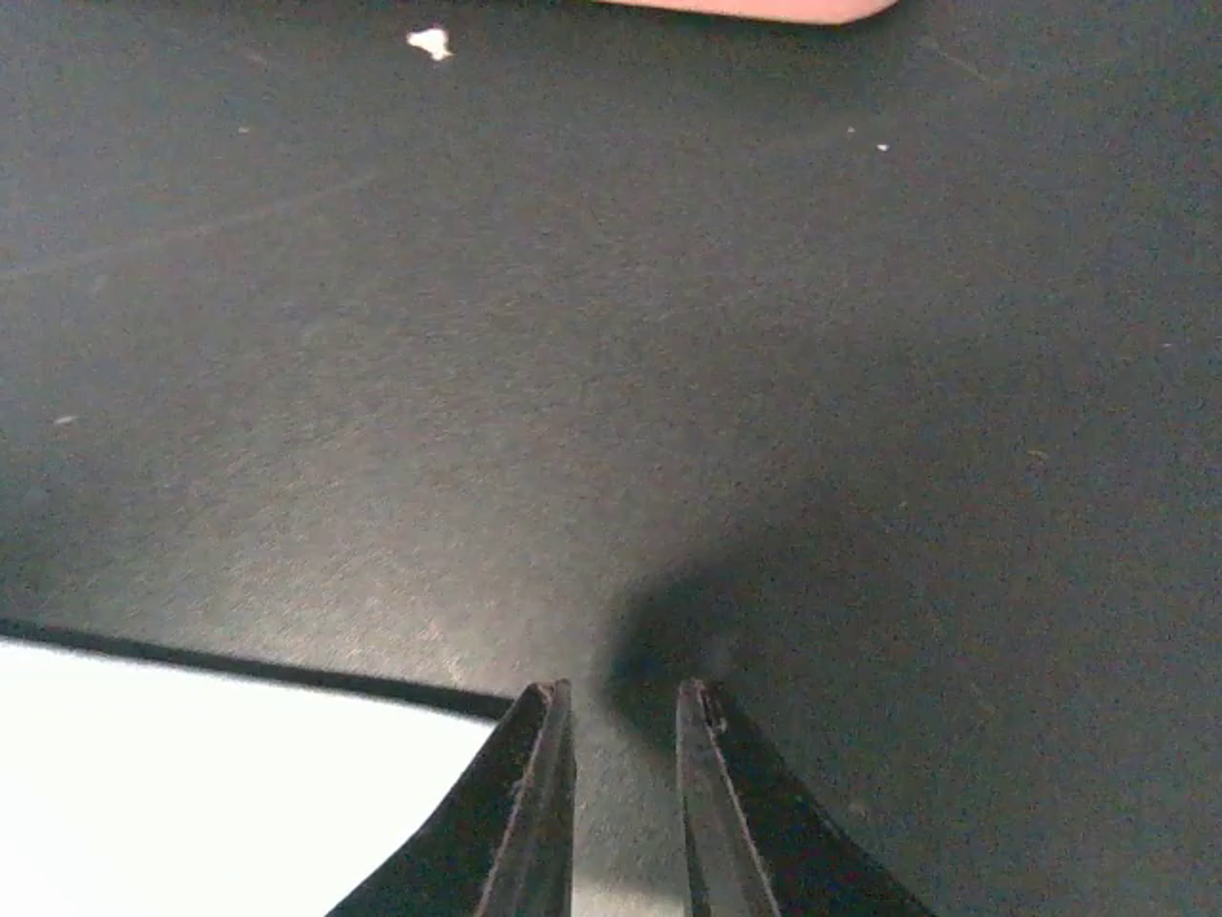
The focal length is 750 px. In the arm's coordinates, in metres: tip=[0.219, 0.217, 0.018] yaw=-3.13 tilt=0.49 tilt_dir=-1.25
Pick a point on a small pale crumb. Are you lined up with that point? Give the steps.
Small pale crumb: at (434, 42)
Spot straight below the gripper: (637, 695)
Offset right in the image ≈ -0.029 m
Offset up in the image ≈ 0.096 m
Image right, in the arm's axes = (cos(yaw), sin(yaw)) = (cos(-3.13), sin(-3.13)) = (-1.000, -0.012)
Image up, in the arm's axes = (-sin(yaw), cos(yaw)) = (0.012, -1.000)
Move = offset right × image right + offset up × image up = -0.029 × (-1.000, -0.012) + 0.096 × (0.012, -1.000) = (0.030, -0.096) m
Target = tip + move = (0.219, 0.217) + (0.030, -0.096) = (0.249, 0.121) m
Distance to move = √(0.030² + (-0.096)²) = 0.101 m
Lined up (within 0.02 m)? 0.101 ≥ 0.02, so no
